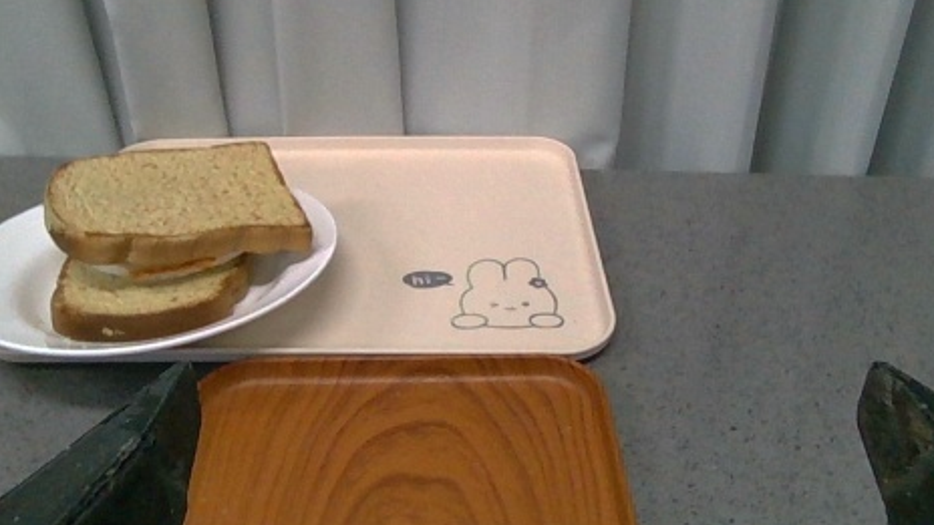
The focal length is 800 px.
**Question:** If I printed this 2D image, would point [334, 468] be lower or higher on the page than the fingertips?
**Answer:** In the 2D image, point [334, 468] appears lower than the fingertips.

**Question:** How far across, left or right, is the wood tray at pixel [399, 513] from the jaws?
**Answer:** 31 millimeters left, roughly.

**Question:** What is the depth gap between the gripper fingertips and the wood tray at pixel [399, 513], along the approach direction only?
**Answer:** Roughly 173 millimeters.

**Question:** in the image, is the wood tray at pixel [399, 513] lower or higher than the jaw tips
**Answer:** In the image, the wood tray at pixel [399, 513] appears lower than the jaw tips.

